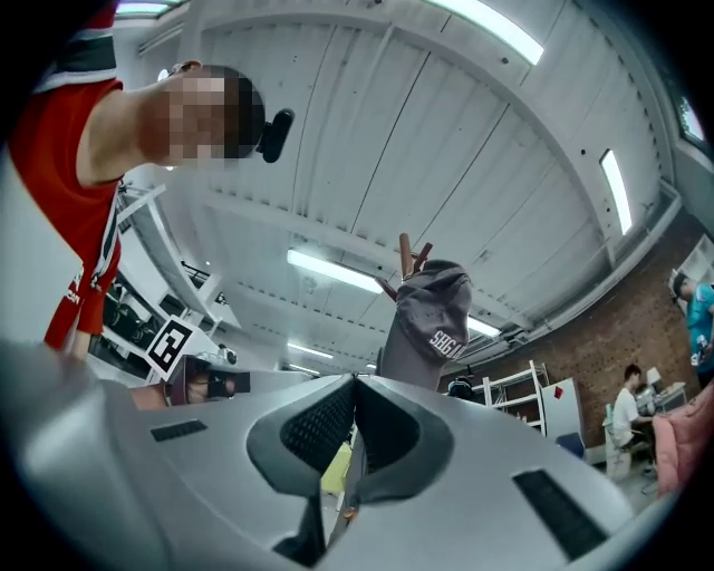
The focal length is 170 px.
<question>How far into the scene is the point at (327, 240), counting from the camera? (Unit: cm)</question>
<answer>Looks like 180.1 centimeters.</answer>
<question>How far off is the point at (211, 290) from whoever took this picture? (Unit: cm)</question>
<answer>Roughly 229.3 centimeters.</answer>
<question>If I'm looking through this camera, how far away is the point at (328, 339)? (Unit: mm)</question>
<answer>I'd say 4060 millimeters.</answer>
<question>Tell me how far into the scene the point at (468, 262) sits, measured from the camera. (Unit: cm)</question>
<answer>Close to 184.8 centimeters.</answer>
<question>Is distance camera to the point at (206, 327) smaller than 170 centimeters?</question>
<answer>No</answer>
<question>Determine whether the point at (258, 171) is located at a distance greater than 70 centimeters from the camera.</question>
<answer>Yes</answer>
